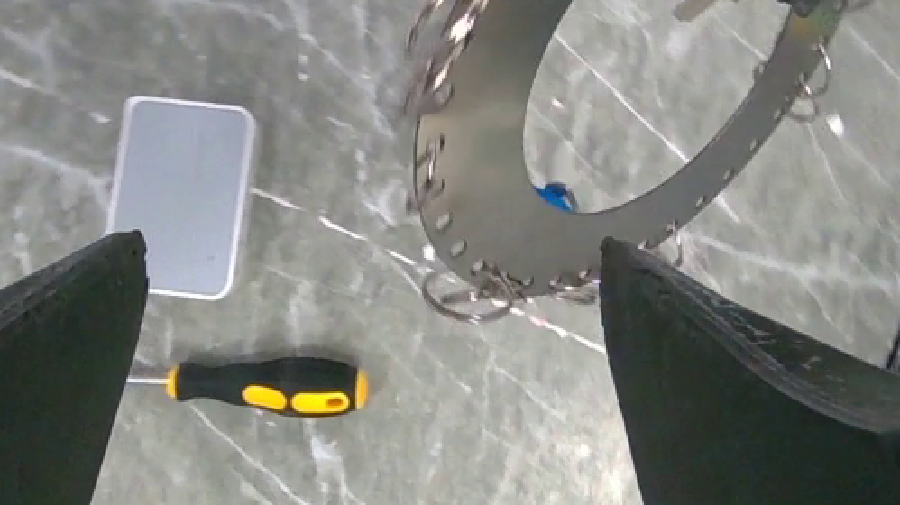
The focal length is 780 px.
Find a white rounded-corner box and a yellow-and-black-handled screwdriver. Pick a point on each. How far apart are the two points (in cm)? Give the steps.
White rounded-corner box: at (188, 139), depth ≈ 41.8 cm
Yellow-and-black-handled screwdriver: at (300, 386), depth ≈ 39.5 cm
Offset in the image plane ≈ 14.1 cm
Depth offset = 41.8 − 39.5 = 2.3 cm
Distance = √(offset in the image plane² + depth offset²) = √(14.1² + 2.3²) = 14.3 cm
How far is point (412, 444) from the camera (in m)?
0.42
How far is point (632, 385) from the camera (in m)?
0.13
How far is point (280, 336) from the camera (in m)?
0.43
